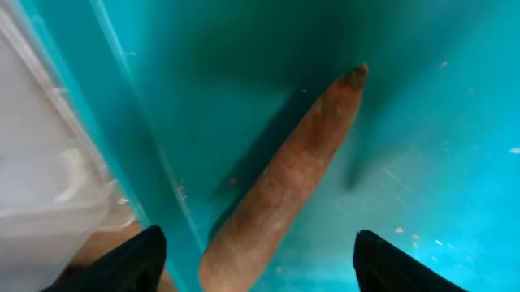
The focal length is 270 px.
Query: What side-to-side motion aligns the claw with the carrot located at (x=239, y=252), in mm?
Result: left: 7mm
